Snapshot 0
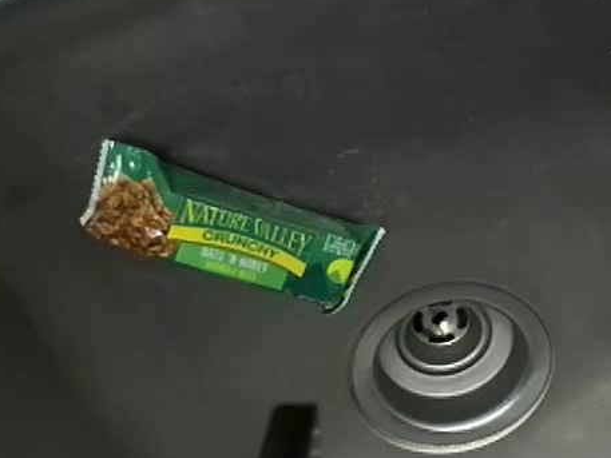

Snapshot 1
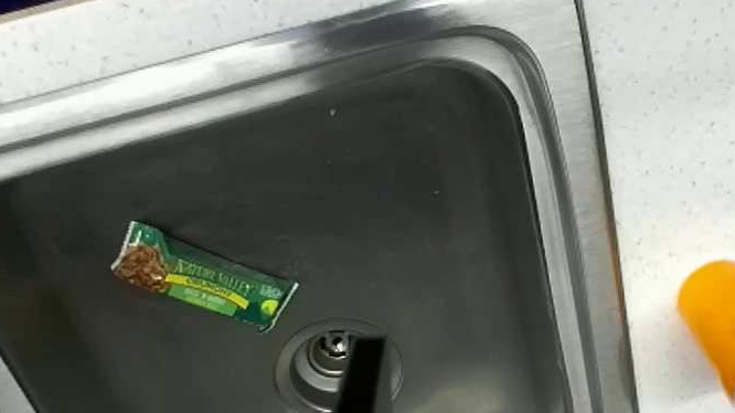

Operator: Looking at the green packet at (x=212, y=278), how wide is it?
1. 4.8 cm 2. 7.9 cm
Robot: 1
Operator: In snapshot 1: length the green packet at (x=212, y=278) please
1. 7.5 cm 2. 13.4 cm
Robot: 2
